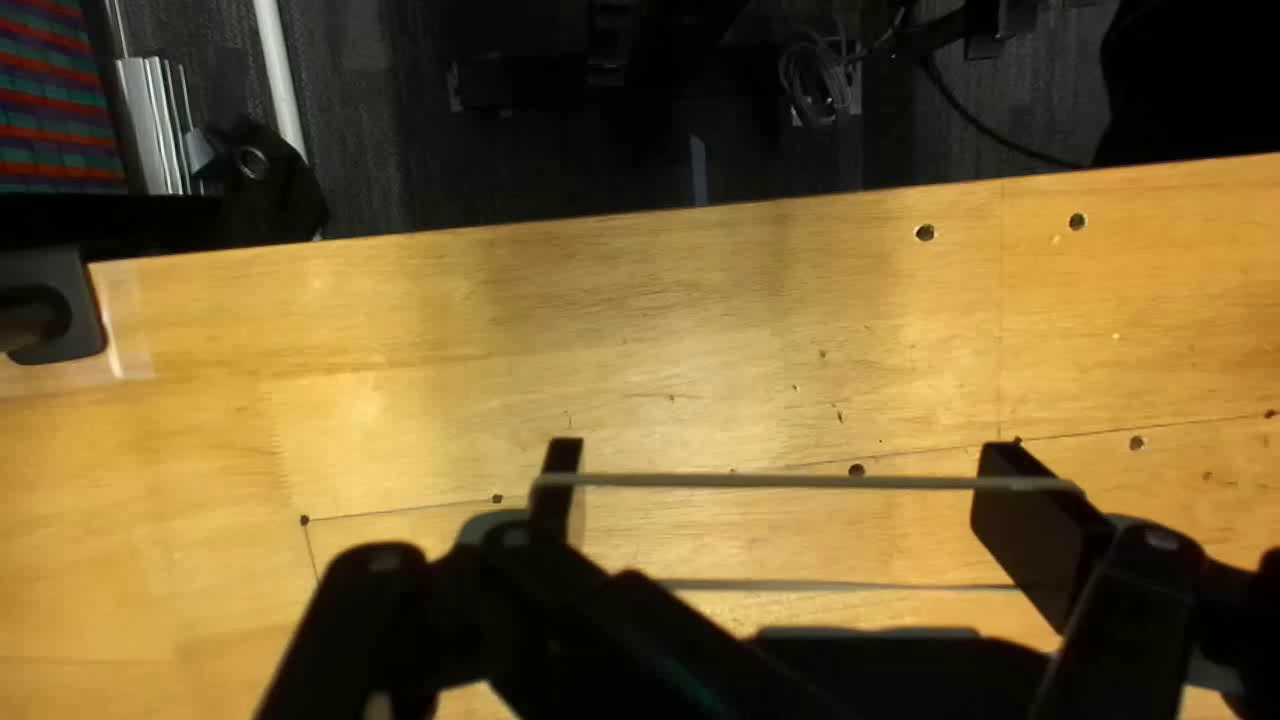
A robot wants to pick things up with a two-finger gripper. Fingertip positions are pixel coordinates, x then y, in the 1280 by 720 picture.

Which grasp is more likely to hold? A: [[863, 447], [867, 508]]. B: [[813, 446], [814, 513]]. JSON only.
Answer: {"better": "A", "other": "slips"}

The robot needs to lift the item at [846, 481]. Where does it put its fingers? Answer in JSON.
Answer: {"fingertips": [[876, 501], [877, 455]]}

